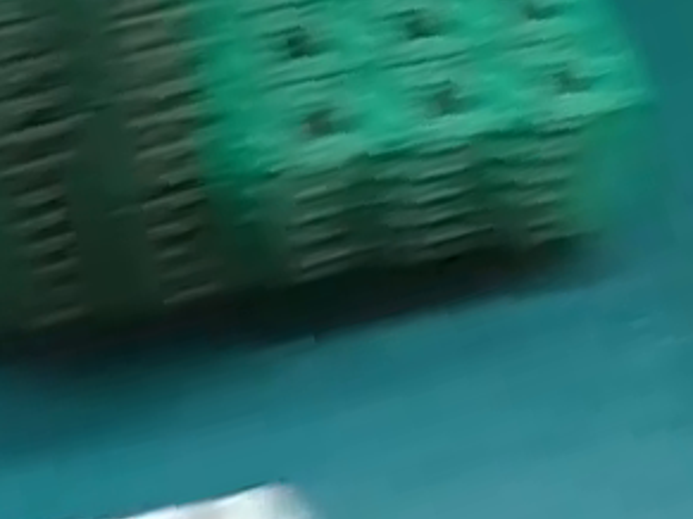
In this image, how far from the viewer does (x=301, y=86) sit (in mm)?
403

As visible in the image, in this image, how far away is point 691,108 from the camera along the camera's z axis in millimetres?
581

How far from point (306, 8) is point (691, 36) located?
23.6cm

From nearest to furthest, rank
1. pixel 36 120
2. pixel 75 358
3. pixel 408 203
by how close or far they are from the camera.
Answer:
pixel 36 120 < pixel 408 203 < pixel 75 358

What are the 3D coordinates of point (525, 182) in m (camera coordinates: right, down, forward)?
(0.057, -0.025, 0.425)

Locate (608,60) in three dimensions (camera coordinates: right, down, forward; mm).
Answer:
(82, -62, 409)

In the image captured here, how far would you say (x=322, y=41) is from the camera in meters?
0.41

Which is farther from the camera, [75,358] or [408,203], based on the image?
[75,358]

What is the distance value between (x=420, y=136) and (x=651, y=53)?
23.7 cm

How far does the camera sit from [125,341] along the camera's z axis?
1.567 ft

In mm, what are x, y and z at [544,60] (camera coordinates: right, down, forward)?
(62, -62, 409)

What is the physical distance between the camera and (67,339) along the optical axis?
1.572 ft

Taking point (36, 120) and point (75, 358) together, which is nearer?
point (36, 120)

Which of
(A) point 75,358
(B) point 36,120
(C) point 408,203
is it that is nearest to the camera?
(B) point 36,120

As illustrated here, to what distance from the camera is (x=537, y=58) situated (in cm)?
40.9

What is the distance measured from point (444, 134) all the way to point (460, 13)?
0.153 ft

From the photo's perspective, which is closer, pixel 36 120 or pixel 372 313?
pixel 36 120

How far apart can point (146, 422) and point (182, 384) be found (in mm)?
19

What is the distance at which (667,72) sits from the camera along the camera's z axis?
0.59 metres

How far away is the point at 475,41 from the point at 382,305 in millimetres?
97

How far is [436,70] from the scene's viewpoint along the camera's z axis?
0.41m

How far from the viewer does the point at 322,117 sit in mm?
398
